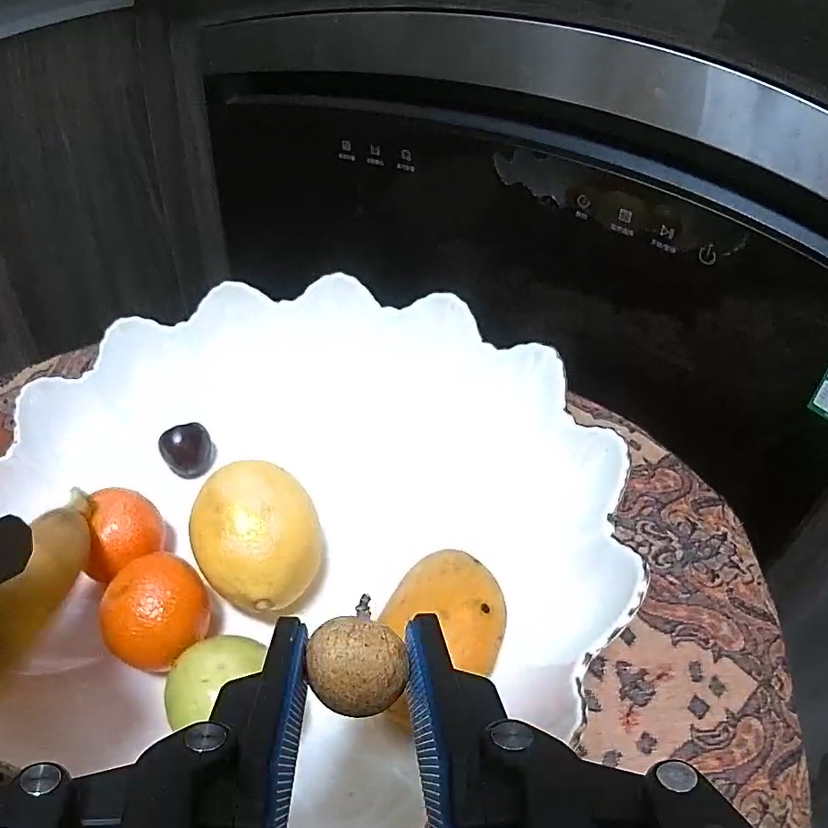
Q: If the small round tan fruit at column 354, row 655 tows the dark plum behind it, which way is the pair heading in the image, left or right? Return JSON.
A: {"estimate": "right"}
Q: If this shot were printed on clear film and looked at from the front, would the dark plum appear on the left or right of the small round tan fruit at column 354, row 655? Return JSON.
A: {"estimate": "left"}
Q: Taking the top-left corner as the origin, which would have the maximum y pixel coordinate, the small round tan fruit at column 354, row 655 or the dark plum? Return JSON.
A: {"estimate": "the small round tan fruit"}
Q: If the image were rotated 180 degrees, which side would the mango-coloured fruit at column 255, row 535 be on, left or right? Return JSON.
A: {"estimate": "right"}
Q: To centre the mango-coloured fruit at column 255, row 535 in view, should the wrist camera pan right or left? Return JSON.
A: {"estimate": "left"}
